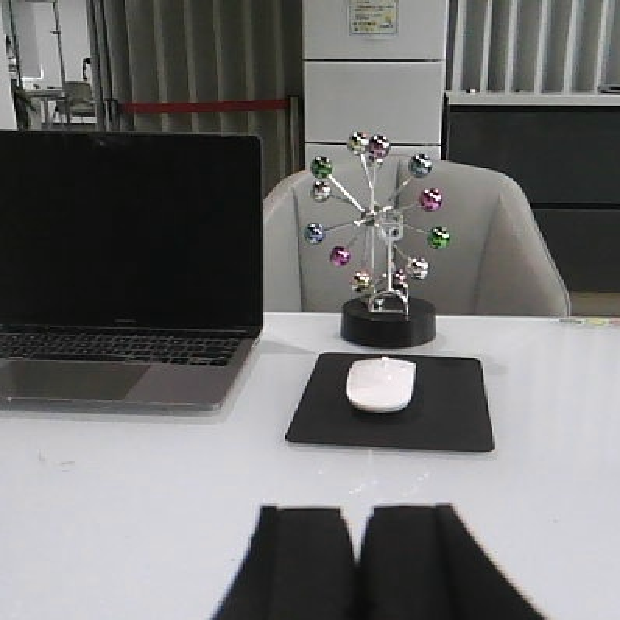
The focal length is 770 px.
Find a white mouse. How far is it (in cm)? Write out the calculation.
Location: (380, 385)
Opposite edges: (346, 385), (413, 385)
Size in the image = 413 - 346 = 67 px
Real size ~ 5.6 cm
Distance from the camera = focal length * real size / size in the image = 770 * 5.6 / 67 = 64.4 cm
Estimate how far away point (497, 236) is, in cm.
101.4
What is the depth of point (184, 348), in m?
0.776
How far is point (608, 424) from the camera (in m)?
0.627
